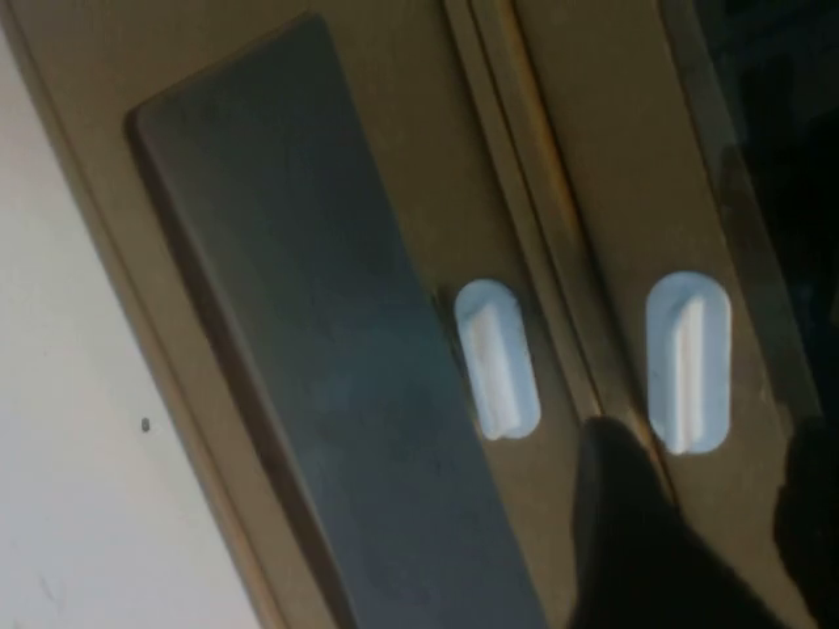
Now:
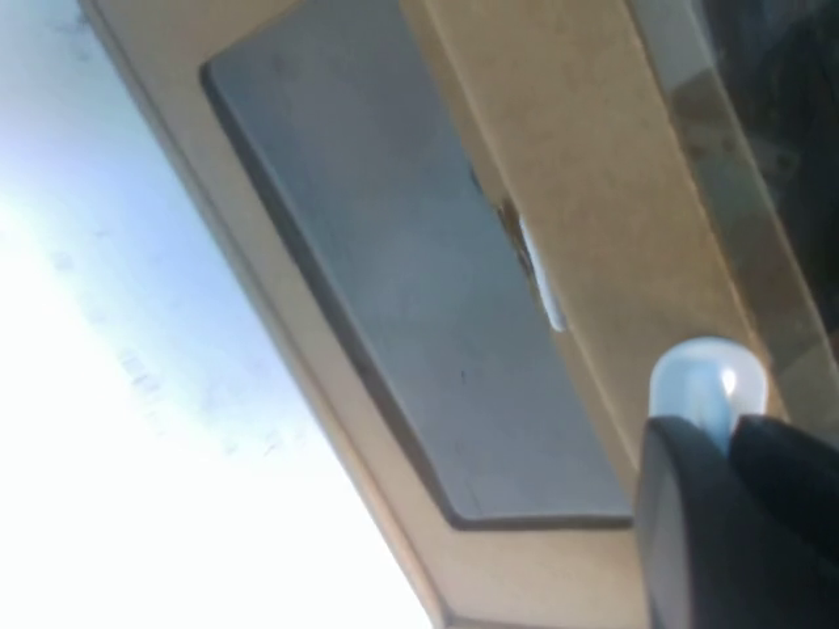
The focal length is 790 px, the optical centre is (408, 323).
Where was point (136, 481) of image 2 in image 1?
out of view
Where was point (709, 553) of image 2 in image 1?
on the gripper
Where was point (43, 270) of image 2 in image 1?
out of view
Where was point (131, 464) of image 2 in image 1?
out of view
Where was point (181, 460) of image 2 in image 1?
out of view
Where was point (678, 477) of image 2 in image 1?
on the gripper
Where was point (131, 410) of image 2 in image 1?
out of view
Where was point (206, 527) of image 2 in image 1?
out of view
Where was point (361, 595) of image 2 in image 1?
out of view
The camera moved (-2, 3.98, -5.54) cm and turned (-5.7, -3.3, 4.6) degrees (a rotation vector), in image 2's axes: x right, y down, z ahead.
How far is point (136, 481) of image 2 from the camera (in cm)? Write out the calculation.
Same point in image 1: out of view, so can't triangulate
Depth ≈ 25.2 cm
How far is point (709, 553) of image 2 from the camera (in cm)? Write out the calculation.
Same point in image 1: it moves with the camera, so can't triangulate
Depth ≈ 7.9 cm
